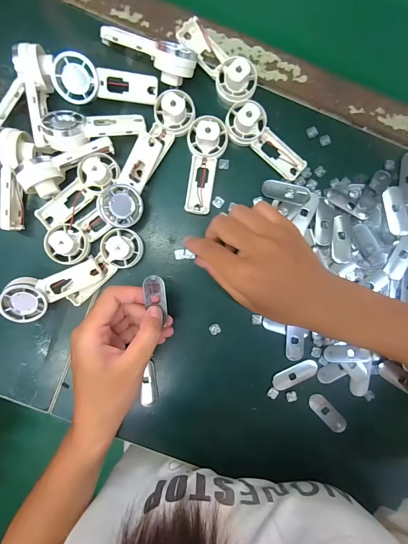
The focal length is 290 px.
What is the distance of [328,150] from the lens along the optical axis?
30.3 centimetres

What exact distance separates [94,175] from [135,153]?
0.143ft

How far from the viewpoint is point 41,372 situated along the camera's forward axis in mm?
304

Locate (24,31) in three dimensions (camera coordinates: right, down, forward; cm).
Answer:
(-18.1, -24.3, 29.3)

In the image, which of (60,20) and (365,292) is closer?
(365,292)

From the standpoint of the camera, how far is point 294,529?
8.89 inches

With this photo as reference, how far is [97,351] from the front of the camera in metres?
0.225

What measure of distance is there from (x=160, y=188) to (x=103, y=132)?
7.2cm

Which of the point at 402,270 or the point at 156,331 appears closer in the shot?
the point at 156,331

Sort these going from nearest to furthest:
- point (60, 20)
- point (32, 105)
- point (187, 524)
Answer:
1. point (187, 524)
2. point (32, 105)
3. point (60, 20)

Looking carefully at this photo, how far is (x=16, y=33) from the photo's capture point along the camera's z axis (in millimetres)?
292

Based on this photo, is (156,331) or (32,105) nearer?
(156,331)

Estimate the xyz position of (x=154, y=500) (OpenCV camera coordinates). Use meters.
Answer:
(-0.045, 0.205, 0.259)

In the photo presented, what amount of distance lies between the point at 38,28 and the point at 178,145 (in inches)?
7.22

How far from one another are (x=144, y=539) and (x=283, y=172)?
327 mm

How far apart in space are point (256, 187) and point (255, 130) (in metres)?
0.055

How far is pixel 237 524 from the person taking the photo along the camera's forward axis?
0.232 meters

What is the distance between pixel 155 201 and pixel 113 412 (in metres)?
0.200

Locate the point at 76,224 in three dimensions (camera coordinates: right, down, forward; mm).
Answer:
(-126, -47, 287)

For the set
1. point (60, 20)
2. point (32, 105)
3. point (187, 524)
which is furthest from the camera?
point (60, 20)

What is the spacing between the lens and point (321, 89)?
0.992ft

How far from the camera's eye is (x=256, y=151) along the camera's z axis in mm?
296

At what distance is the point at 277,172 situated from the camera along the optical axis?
30.1 centimetres
